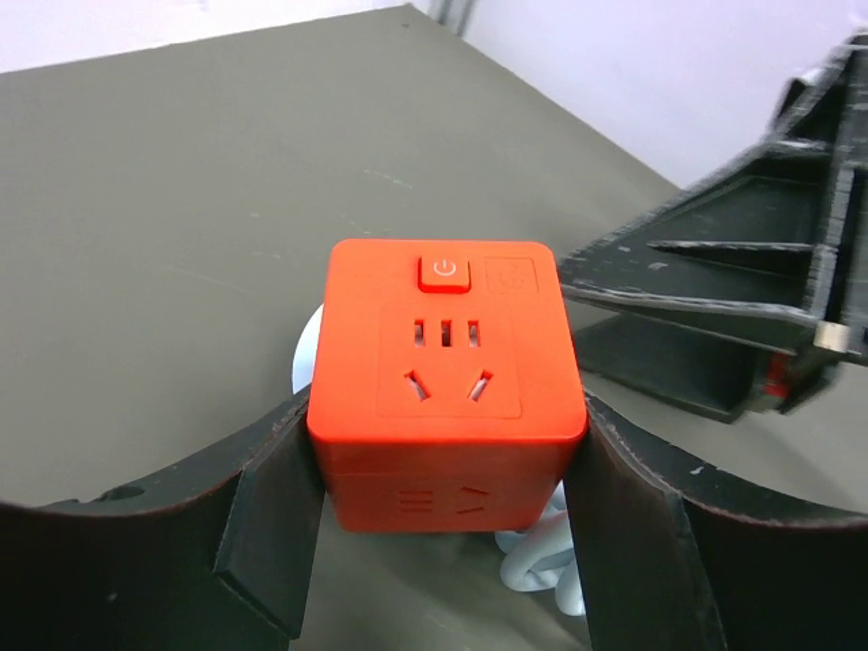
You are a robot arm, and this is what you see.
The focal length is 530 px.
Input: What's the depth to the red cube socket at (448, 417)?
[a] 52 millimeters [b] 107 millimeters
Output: b
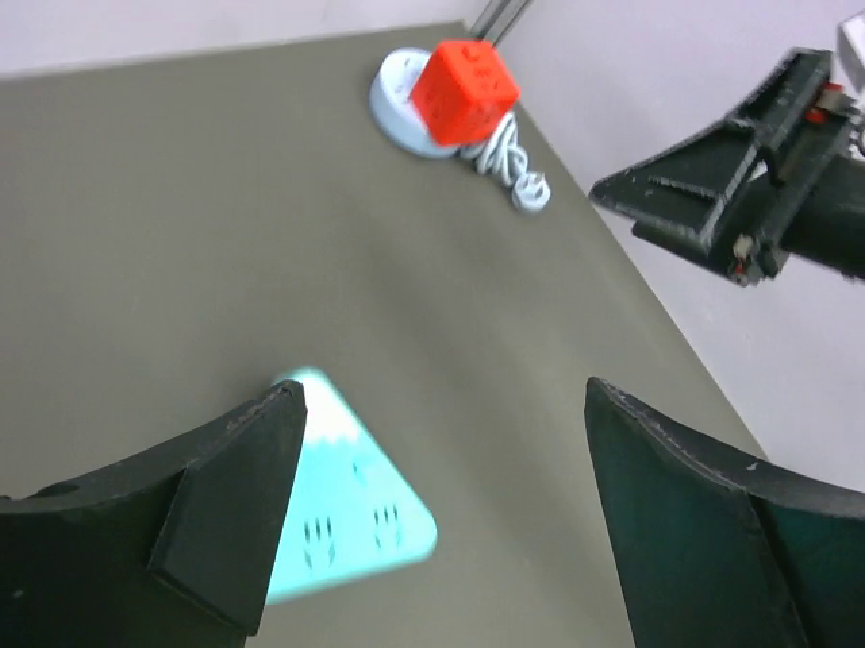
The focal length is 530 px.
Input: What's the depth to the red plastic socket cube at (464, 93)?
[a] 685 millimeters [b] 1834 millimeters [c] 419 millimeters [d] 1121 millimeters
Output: c
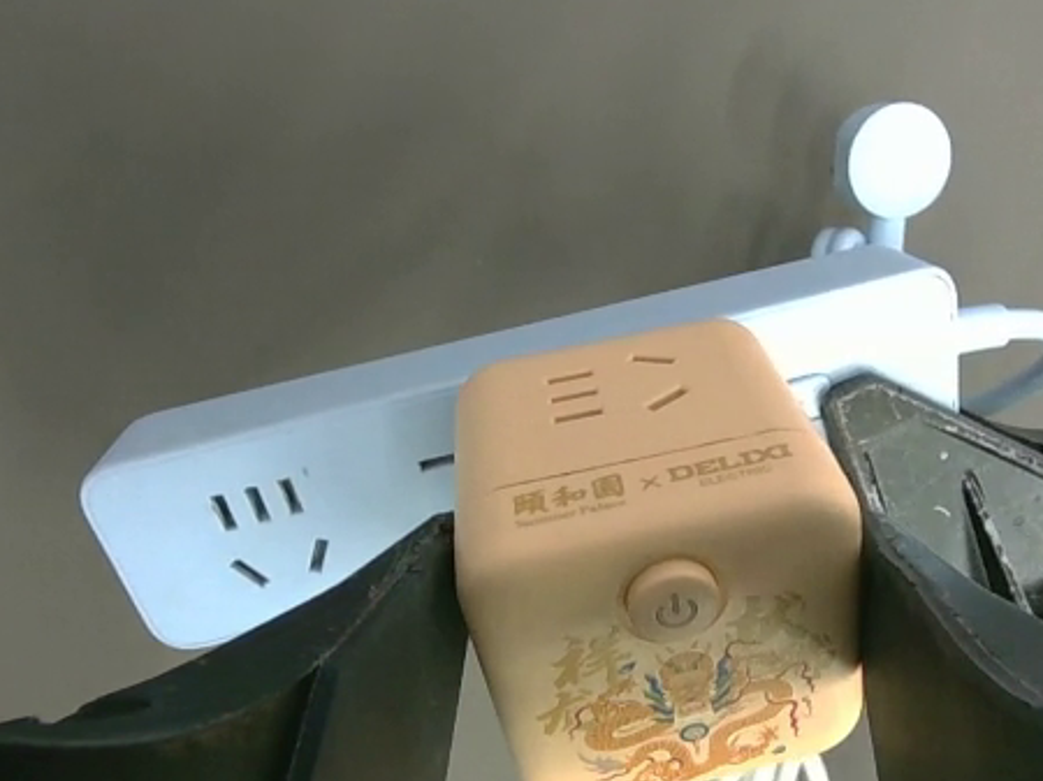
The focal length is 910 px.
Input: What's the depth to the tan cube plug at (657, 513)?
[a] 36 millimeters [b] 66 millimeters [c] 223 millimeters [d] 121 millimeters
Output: d
